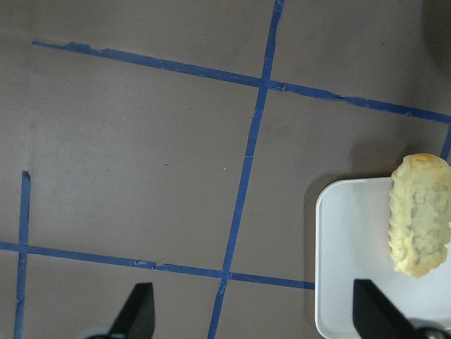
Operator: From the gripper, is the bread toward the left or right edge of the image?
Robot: Right.
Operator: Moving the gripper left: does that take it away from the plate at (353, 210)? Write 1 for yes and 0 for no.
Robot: 1
